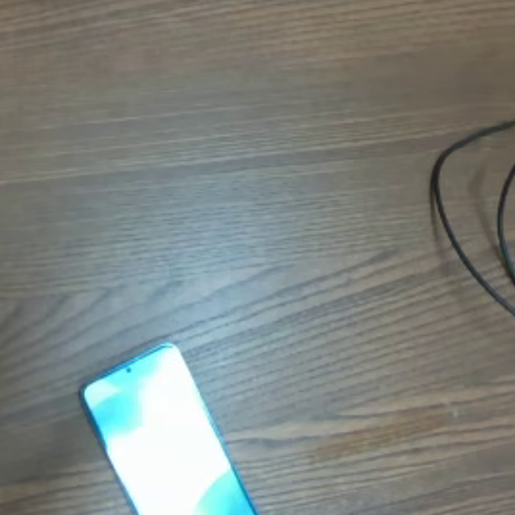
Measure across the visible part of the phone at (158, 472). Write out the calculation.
Actual size ≈ 7.6 cm
Edge pixels: (123, 489), (222, 442)
Size in the image = √((222 − 123)² + (489 − 442)²) = 110 px
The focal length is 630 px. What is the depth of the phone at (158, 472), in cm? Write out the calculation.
Depth = focal length × actual size / size in the image = 630 × 7.6 / 110 = 43.5 cm
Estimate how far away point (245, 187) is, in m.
0.51
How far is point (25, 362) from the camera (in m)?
0.44
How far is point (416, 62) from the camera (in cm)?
58.1
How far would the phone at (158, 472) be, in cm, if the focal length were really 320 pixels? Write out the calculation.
Depth = focal length × actual size / size in the image = 320 × 7.6 / 110 = 22.1 cm
